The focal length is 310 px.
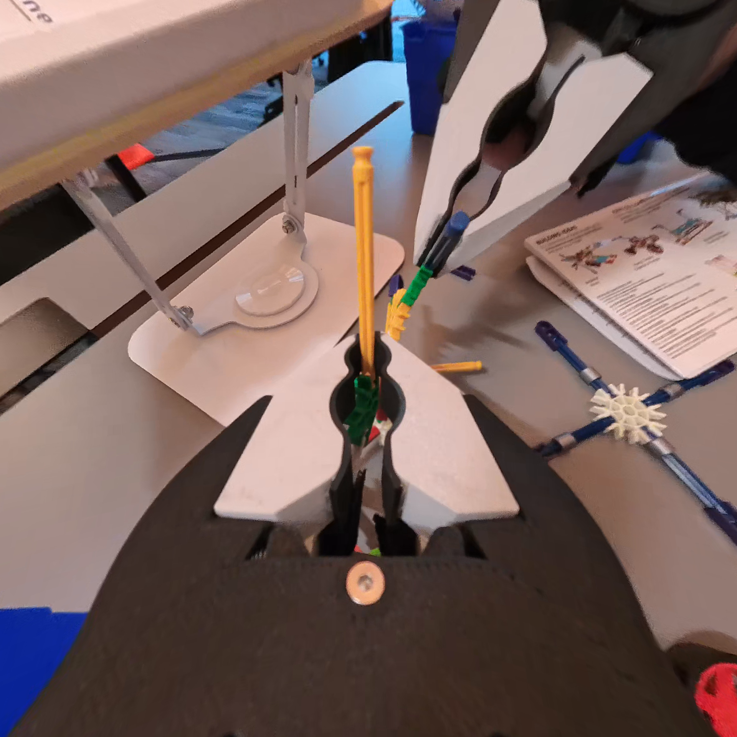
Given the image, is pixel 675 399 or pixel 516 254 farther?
pixel 516 254

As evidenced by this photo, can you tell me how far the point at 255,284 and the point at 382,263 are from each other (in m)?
0.117

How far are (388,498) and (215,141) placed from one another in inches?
131.57

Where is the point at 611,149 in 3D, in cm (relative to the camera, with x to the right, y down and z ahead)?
(9.5, -8.5, 12.0)

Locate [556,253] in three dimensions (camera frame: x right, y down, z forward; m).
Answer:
(0.150, -0.092, 0.247)

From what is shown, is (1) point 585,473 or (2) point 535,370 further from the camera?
(2) point 535,370

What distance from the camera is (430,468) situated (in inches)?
2.85

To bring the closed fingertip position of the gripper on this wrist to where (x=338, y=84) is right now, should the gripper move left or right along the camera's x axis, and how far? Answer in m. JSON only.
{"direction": "left", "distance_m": 0.054}

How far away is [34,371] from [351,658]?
36.5 cm

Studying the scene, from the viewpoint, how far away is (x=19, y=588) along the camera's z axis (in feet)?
0.584

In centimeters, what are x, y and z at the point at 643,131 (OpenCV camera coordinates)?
(10.4, -9.0, 11.7)

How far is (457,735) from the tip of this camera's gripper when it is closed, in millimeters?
130

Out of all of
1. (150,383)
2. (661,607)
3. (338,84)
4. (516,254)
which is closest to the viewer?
(661,607)

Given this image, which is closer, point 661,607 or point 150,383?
point 661,607

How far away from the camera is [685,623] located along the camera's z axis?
0.462 ft

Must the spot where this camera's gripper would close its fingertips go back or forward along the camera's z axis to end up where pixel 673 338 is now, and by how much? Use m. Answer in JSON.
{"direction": "forward", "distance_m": 0.046}

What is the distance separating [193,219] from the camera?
0.368 m

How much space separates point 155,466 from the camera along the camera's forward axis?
20.8 centimetres

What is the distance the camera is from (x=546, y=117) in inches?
5.00

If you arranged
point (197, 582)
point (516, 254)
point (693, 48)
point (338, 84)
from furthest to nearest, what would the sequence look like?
1. point (338, 84)
2. point (516, 254)
3. point (693, 48)
4. point (197, 582)

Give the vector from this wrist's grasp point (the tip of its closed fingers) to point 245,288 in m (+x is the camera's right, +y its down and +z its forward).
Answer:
(-0.109, -0.056, 0.124)

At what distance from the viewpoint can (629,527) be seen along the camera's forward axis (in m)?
0.162

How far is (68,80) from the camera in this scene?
96mm

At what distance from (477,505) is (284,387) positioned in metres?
0.064

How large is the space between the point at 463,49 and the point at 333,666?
0.627 ft

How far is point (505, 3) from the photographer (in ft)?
0.386

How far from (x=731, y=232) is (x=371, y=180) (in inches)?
12.56
